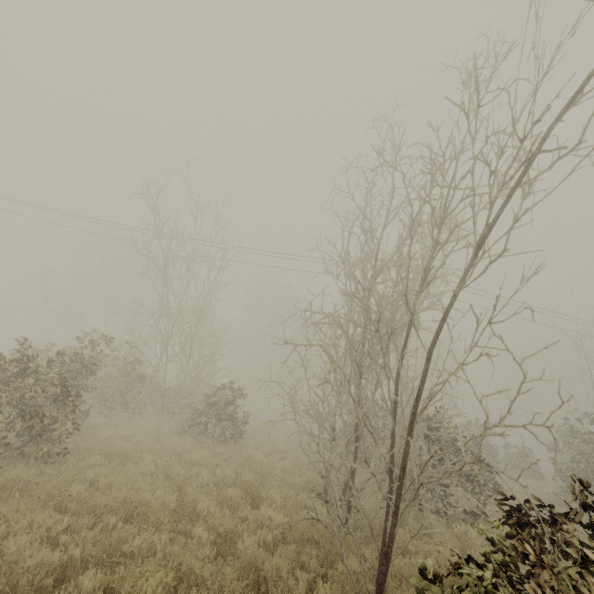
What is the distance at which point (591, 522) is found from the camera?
2549 millimetres

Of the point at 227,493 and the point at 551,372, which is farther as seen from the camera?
the point at 551,372

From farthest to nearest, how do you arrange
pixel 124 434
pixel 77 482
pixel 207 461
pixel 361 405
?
pixel 124 434, pixel 207 461, pixel 77 482, pixel 361 405

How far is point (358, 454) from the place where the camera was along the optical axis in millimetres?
13930

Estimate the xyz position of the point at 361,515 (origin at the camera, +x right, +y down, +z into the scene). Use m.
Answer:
(1.51, 5.12, 6.95)

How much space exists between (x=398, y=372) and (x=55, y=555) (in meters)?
5.81

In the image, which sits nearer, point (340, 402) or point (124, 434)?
point (340, 402)

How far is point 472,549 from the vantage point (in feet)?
22.3

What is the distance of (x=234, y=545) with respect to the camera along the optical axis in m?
5.52

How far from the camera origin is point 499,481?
16438 mm

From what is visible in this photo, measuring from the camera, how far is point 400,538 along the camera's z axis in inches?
275

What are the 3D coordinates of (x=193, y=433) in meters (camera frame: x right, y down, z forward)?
(-4.64, 6.13, 13.30)

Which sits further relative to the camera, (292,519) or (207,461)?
(207,461)

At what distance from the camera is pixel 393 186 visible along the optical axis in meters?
9.40

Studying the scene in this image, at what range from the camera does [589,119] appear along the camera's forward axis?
379 centimetres

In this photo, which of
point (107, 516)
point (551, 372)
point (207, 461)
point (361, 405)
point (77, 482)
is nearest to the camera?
point (361, 405)

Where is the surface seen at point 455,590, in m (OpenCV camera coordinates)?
(1.46, 2.70, 2.73)

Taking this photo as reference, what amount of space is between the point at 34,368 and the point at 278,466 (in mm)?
8177
